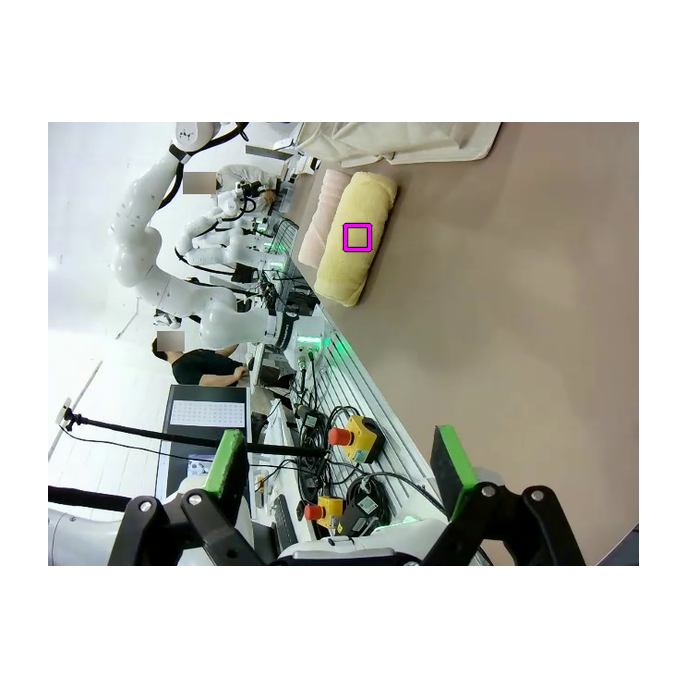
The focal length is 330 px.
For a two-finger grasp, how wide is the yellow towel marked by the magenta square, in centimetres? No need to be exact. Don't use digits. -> eight centimetres
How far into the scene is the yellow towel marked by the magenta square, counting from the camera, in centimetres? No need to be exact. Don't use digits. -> forty-nine centimetres
